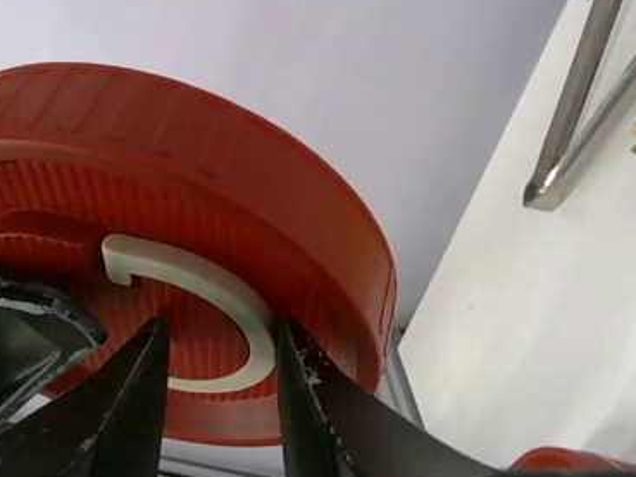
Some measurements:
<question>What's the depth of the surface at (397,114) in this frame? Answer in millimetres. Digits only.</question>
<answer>721</answer>
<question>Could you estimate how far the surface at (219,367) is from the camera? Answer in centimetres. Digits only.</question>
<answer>14.5</answer>
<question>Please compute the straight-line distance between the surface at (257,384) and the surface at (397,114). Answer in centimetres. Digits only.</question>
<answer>60.1</answer>
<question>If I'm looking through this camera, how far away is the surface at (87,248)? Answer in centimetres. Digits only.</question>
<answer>12.4</answer>
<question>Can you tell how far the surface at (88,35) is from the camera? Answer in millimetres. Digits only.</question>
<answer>648</answer>
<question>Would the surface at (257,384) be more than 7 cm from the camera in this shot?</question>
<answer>Yes</answer>
